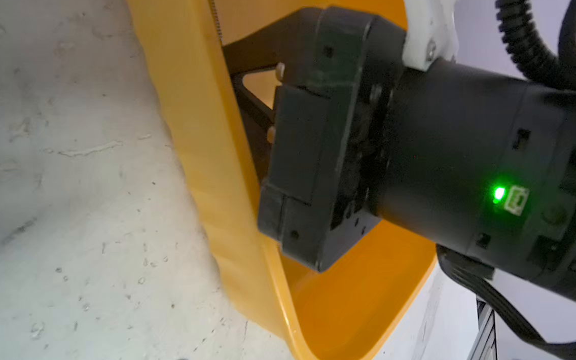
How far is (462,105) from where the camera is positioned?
0.089m

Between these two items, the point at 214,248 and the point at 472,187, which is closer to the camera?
the point at 472,187

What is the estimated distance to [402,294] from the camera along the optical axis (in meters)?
0.194

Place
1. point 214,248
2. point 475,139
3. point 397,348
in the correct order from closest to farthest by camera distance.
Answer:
1. point 475,139
2. point 214,248
3. point 397,348

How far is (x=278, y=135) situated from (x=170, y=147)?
9.1cm

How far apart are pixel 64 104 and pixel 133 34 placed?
0.038 meters

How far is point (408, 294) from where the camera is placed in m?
0.193

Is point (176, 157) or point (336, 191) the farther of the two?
point (176, 157)

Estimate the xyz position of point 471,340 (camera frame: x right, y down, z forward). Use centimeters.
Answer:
(27.5, 22.6, 46.7)

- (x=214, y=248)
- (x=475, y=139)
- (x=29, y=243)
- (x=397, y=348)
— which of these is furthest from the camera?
(x=397, y=348)

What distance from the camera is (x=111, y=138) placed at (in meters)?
0.153

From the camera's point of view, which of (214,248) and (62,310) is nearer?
(62,310)

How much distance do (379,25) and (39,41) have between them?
0.398 feet

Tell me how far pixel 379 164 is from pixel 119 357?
0.432ft

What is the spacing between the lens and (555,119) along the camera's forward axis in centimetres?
7.8

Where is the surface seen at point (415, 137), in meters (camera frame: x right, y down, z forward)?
(0.037, -0.012, 0.093)

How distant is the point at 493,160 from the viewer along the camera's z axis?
0.270 feet

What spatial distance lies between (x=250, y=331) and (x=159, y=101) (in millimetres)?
122

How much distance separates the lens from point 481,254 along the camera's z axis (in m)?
0.090

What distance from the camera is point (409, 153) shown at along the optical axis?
0.309ft

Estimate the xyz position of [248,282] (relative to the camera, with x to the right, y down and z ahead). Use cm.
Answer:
(-1.5, 4.0, 14.9)

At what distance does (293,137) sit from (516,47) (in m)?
0.074

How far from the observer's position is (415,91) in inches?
3.76
